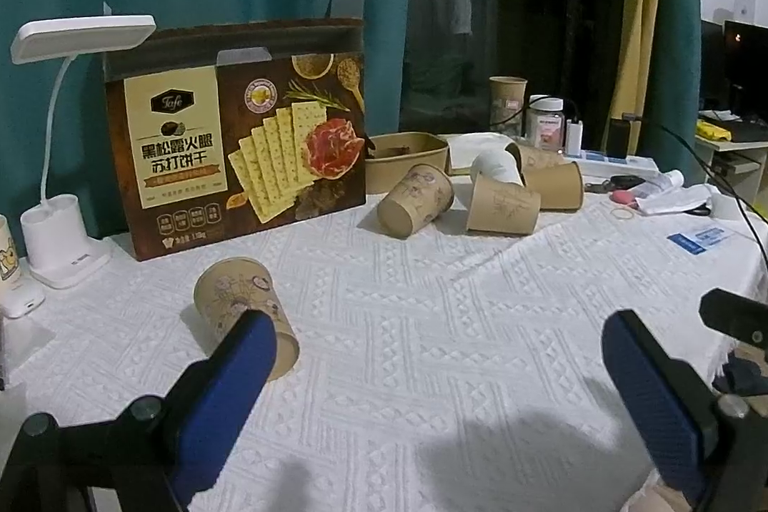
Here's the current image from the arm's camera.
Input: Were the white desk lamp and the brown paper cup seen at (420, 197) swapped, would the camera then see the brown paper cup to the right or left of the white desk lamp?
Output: left
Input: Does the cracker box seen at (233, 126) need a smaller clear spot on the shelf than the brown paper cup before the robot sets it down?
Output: no
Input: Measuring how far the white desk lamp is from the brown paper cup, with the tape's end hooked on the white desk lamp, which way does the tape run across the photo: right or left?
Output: right
